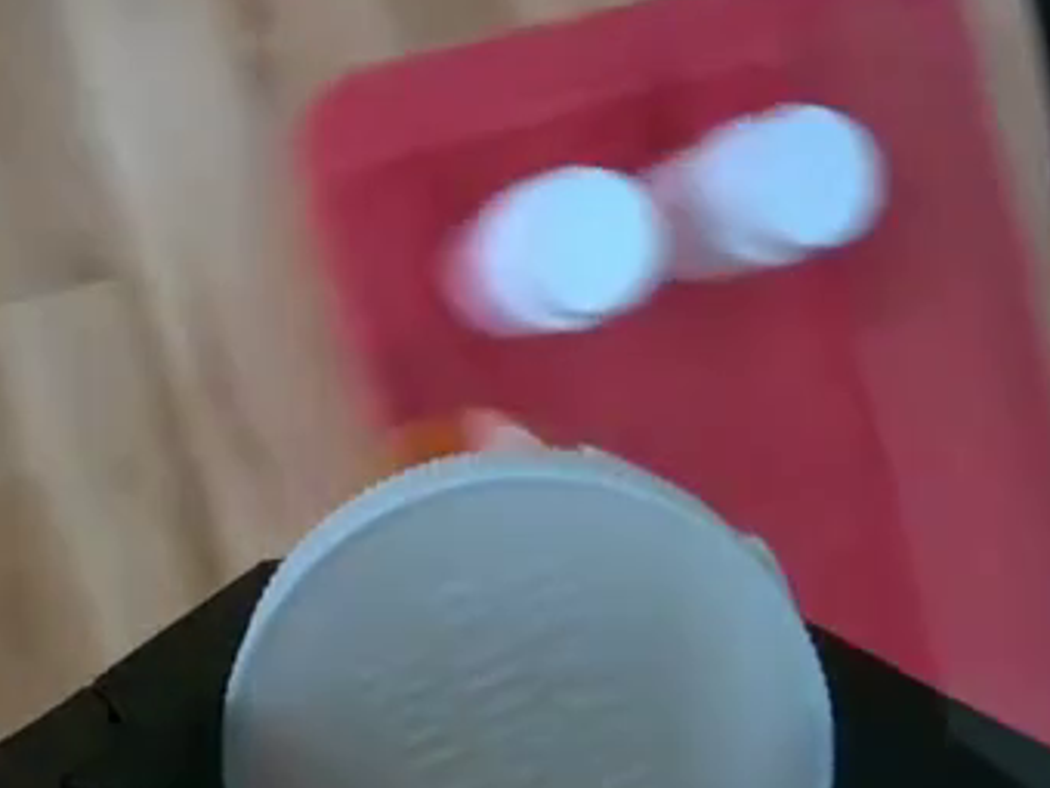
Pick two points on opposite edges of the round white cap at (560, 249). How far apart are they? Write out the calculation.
Physical span ≈ 3.8 cm
Opposite edges: (560, 171), (560, 329)
Span in pixels = 329 - 171 = 158 px
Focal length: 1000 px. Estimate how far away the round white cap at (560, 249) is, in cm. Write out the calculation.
Distance = focal length * physical span / span in pixels = 1000 * 3.8 / 158 = 24.1 cm
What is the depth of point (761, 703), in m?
0.077
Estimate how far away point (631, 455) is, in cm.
32.5
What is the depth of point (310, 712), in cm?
7.9
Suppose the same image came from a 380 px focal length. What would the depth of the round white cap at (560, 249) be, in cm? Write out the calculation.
Distance = focal length * physical span / span in pixels = 380 * 3.8 / 158 = 9.1 cm
